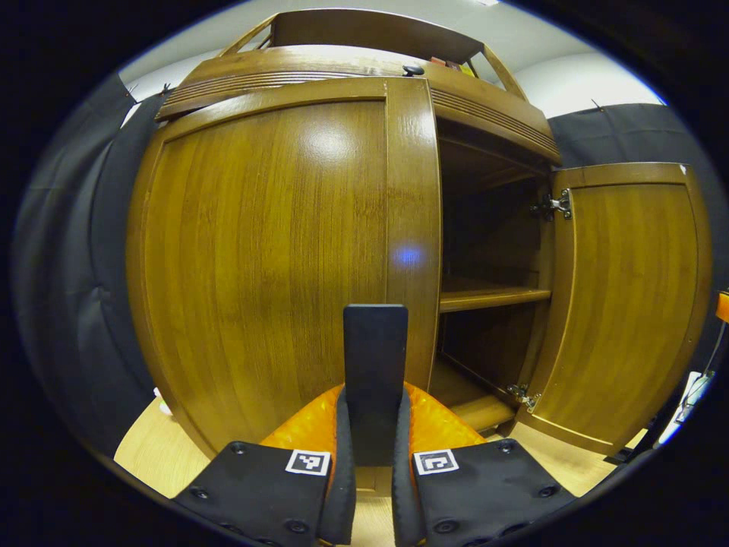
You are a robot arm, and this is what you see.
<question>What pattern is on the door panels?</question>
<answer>Wood grain</answer>
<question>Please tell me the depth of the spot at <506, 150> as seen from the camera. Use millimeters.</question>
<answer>244</answer>
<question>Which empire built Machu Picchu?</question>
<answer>The Inca Empire</answer>
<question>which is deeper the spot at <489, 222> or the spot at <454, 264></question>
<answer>spot at <454, 264></answer>
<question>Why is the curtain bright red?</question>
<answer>It isn't; it's black.</answer>
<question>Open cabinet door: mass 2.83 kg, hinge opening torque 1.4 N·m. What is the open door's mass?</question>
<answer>The open cabinet door has a mass of 2.83 kg.</answer>
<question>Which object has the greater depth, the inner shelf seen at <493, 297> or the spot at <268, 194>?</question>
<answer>inner shelf seen at <493, 297></answer>
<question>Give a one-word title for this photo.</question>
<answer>Cabinet</answer>
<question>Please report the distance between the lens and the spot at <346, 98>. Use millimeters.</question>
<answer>142</answer>
